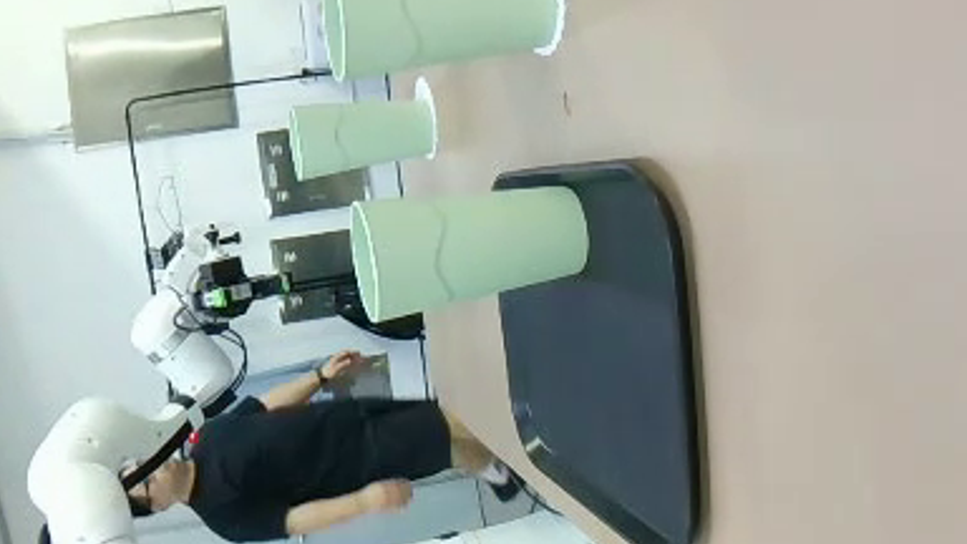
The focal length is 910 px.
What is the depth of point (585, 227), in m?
0.639
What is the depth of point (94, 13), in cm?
394.0
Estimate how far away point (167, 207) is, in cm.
415.2
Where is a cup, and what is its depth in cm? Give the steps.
Pixel: (426, 253)
Edge pixels: (462, 198), (478, 295)
Apparent span = sqrt((478 - 462)^2 + (295 - 198)^2) = 98 px
Actual span ≈ 6.8 cm
Distance = focal length * actual span / apparent span = 910 * 6.8 / 98 = 63.1 cm
